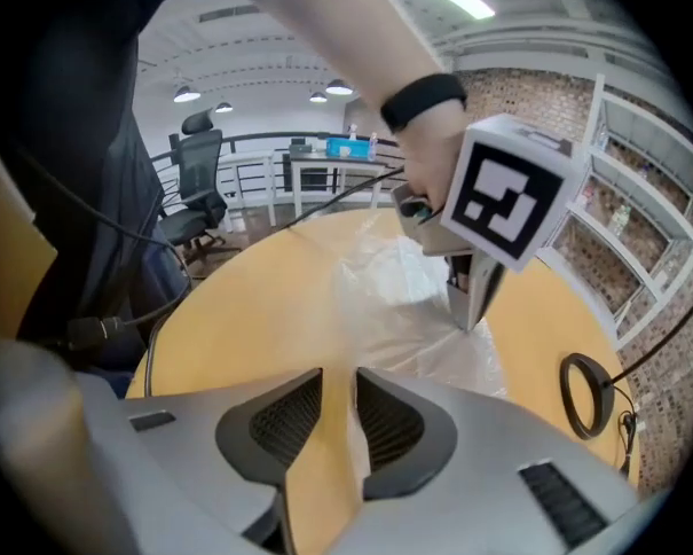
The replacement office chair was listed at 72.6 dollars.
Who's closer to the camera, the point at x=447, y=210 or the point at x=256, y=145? The point at x=447, y=210
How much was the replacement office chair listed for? 72.6 dollars
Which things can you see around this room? There is a yellow table, clear plastic, a gripper with a marker cube, an office chair, white shelves, cables and hanging lamps.
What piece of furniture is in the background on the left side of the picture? A black office chair
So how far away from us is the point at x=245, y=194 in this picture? About 2090 millimeters
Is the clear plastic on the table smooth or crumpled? Crumpled
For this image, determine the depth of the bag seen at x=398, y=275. About 249 millimeters
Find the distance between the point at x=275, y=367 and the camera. About 141 millimeters
